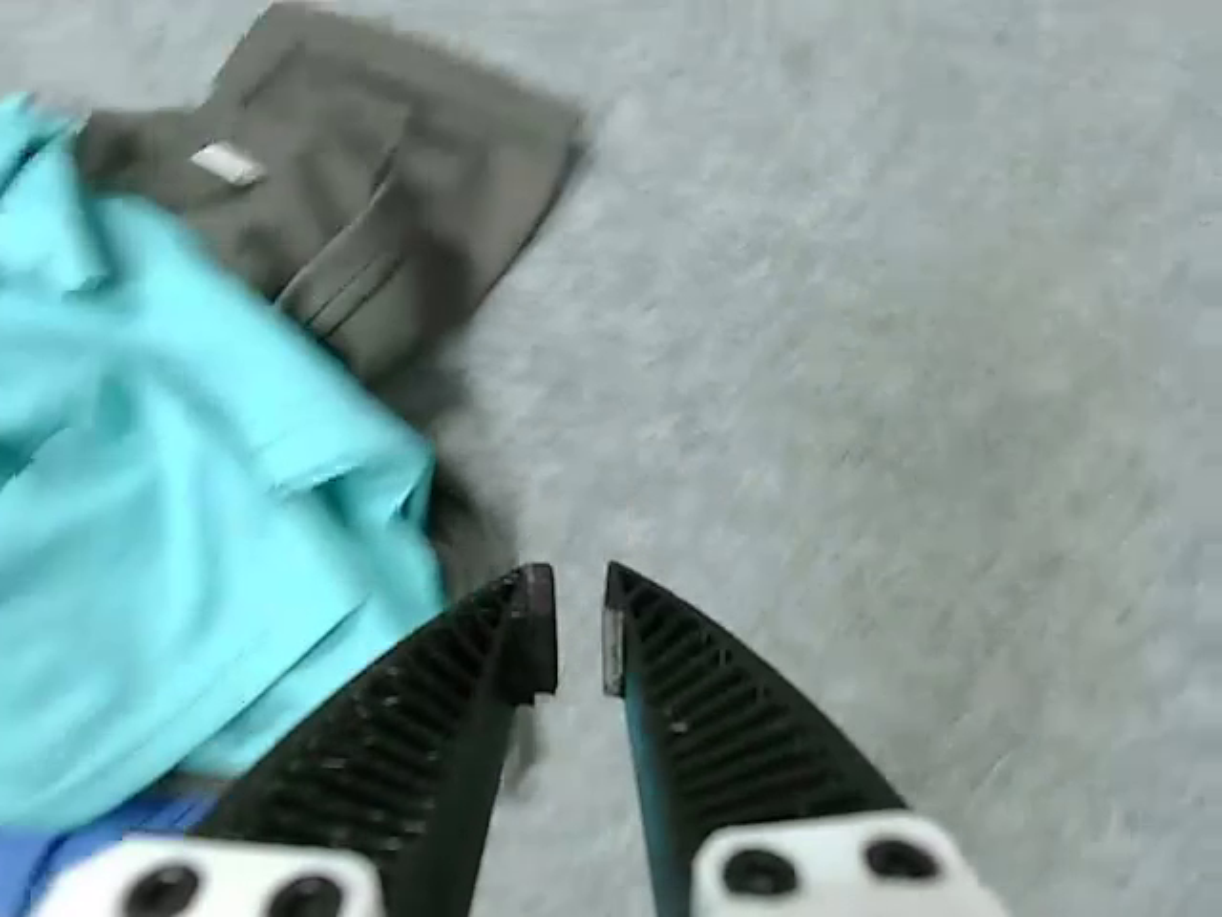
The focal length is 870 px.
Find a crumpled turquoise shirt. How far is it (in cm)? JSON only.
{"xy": [174, 518], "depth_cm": 25.9}
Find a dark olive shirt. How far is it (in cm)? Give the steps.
Pixel: (365, 172)
Edge pixels: (224, 63), (508, 271)
Apparent size = √((508 - 224)² + (271 - 63)²) = 352 px
Real size ≈ 12.4 cm
Depth = focal length · real size / apparent size = 870 · 12.4 / 352 = 30.6 cm
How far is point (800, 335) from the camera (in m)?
0.303
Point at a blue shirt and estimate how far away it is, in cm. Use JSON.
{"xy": [77, 841], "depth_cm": 25.0}
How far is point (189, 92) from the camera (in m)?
0.310
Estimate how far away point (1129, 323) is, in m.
0.309
